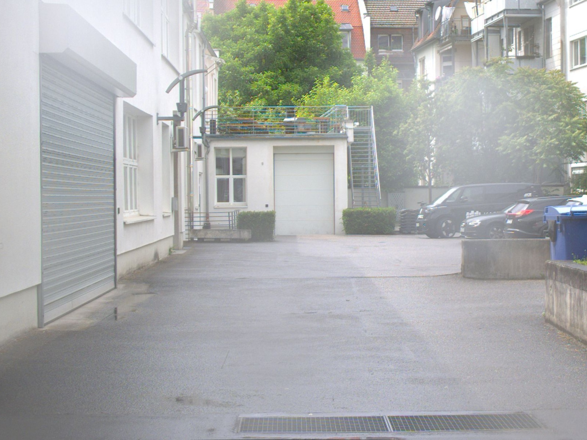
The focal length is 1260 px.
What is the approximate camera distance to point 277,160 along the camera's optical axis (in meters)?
50.4

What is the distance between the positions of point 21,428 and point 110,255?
10.5m

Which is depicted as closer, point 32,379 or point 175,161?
point 32,379

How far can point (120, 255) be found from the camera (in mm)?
20428

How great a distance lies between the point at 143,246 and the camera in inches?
912

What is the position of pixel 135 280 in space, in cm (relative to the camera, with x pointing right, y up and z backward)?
(-275, -105, -2191)

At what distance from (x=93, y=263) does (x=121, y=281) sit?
271 centimetres

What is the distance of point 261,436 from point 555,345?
515 centimetres

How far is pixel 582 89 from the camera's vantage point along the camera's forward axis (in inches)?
2194

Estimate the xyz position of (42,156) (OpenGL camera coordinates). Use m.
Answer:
(-2.84, 0.72, -14.22)

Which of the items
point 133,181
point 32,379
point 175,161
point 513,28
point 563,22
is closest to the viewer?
point 32,379

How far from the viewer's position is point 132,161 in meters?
21.7

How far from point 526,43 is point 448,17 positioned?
9851mm

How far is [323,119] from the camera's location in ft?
179

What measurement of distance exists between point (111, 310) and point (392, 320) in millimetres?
4244

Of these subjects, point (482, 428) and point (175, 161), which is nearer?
point (482, 428)

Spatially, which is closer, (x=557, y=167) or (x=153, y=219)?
(x=153, y=219)

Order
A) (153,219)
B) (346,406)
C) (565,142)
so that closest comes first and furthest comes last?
(346,406)
(153,219)
(565,142)

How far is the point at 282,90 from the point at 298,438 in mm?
68980

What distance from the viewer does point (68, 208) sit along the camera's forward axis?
1573cm

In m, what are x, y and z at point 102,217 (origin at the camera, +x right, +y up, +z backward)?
(-2.81, 0.03, -18.47)

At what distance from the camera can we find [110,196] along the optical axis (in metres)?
19.2

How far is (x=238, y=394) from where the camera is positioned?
1043 cm
